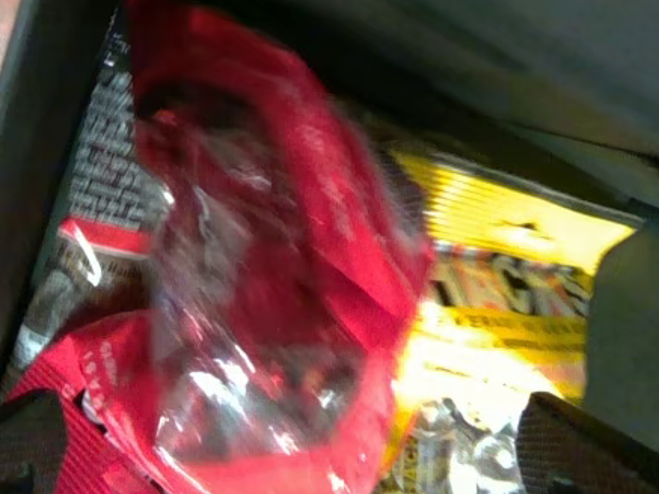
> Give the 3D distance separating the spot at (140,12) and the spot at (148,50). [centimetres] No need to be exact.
1 centimetre.
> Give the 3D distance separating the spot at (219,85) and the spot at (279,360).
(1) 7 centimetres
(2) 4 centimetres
1
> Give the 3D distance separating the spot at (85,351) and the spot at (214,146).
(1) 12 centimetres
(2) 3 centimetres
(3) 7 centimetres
3
